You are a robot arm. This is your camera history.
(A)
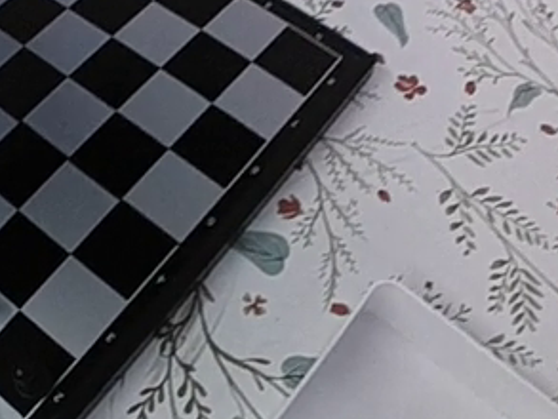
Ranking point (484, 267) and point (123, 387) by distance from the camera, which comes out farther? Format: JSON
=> {"result": "point (484, 267)"}
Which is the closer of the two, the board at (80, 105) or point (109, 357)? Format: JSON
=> {"result": "point (109, 357)"}
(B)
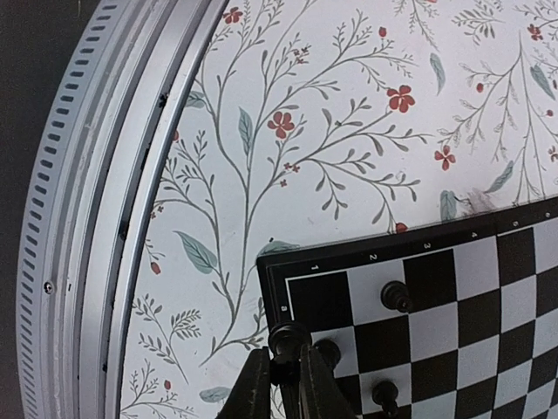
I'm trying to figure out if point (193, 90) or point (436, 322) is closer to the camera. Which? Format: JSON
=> {"result": "point (436, 322)"}
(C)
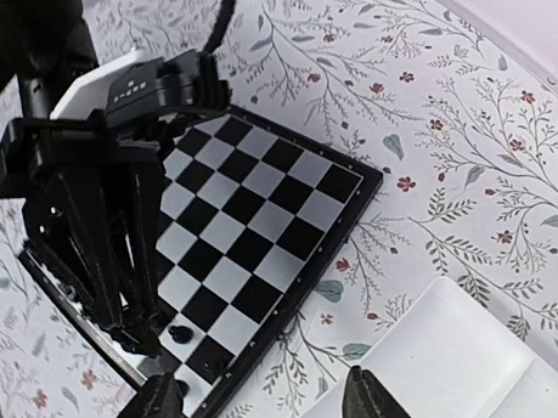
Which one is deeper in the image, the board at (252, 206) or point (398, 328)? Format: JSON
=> {"result": "board at (252, 206)"}
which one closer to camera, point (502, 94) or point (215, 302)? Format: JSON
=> {"result": "point (215, 302)"}
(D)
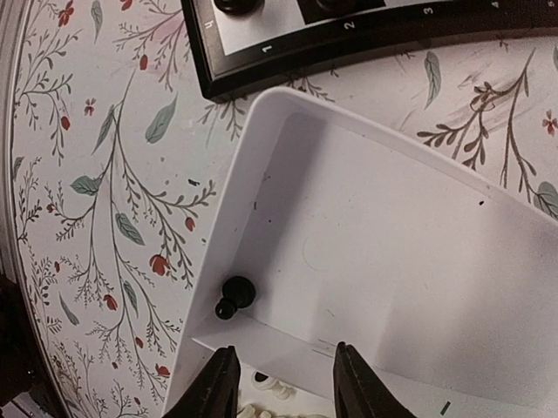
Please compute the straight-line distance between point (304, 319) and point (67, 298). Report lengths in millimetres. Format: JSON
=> {"result_mm": 176}
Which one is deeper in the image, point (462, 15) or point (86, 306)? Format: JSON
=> {"result": "point (86, 306)"}
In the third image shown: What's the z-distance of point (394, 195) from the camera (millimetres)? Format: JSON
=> {"result_mm": 378}
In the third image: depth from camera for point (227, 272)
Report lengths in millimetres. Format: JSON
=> {"result_mm": 351}
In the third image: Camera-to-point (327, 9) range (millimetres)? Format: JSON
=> {"result_mm": 523}
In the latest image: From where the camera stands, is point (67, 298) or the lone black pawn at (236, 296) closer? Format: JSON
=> {"result": "lone black pawn at (236, 296)"}
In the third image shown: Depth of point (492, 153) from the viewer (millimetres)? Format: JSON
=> {"result_mm": 380}
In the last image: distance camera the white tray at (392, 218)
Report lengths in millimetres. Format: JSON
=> {"result_mm": 118}
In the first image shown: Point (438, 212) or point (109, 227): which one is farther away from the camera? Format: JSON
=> {"result": "point (438, 212)"}
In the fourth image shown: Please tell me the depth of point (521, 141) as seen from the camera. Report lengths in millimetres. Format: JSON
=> {"result_mm": 99}
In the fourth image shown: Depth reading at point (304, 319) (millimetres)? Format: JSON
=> {"result_mm": 135}
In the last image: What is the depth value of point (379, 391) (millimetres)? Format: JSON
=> {"result_mm": 63}
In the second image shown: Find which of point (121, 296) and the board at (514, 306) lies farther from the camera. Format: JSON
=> {"result": "point (121, 296)"}
